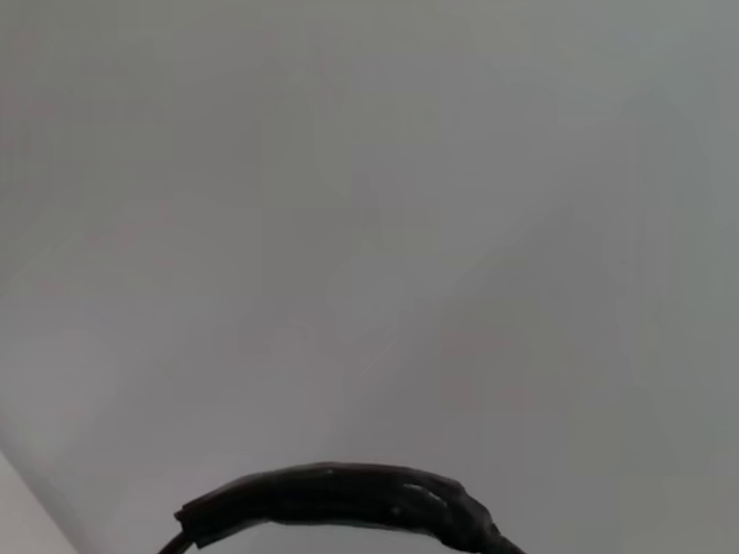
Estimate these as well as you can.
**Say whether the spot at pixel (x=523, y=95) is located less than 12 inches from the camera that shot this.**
No

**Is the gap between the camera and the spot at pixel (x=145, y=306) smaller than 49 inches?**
Yes

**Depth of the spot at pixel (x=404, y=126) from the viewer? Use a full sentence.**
The camera's distance to the spot at pixel (x=404, y=126) comes out to 21.1 inches.

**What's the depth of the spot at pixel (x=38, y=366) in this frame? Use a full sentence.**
The camera's distance to the spot at pixel (x=38, y=366) comes out to 23.9 inches.

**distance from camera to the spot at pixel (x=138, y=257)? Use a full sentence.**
The camera depth at the spot at pixel (x=138, y=257) is 23.4 inches.

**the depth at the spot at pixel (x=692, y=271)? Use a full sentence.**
The z-distance from the camera to the spot at pixel (x=692, y=271) is 17.5 inches.

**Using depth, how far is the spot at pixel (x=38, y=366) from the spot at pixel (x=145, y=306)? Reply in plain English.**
Straight-line distance, the spot at pixel (x=38, y=366) to the spot at pixel (x=145, y=306): 3.8 inches.

